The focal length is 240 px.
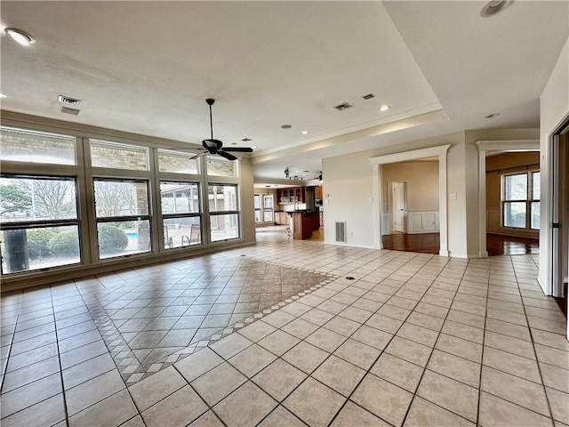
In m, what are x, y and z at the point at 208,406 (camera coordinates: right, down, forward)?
(-0.48, 1.22, 1.50)

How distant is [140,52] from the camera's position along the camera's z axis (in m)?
2.47

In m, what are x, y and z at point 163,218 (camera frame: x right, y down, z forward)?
(-2.93, 0.12, 5.69)

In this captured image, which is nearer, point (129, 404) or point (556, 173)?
point (129, 404)

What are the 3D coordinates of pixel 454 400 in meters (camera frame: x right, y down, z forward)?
(1.06, 1.17, 1.47)

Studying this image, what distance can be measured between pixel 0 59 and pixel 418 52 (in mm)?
4300

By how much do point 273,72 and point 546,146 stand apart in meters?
3.52

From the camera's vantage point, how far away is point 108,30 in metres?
2.15

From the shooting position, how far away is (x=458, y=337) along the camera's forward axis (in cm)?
213

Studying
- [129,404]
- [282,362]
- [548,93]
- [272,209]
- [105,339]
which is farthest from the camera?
[272,209]

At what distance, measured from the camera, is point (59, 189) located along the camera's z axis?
14.4 feet

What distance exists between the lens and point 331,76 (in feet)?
9.80

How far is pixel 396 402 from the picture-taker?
1475 mm

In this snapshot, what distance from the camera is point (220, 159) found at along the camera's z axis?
689 centimetres

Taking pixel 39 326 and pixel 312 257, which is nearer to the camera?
pixel 39 326

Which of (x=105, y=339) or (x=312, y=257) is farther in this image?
(x=312, y=257)

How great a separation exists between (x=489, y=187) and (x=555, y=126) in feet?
21.8

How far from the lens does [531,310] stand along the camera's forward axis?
8.43ft

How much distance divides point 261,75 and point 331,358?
315cm

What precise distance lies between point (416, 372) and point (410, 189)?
24.8 ft

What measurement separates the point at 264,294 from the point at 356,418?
208 cm

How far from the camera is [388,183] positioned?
8.51 m

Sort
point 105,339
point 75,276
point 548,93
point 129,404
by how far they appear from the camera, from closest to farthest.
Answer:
point 129,404, point 105,339, point 548,93, point 75,276
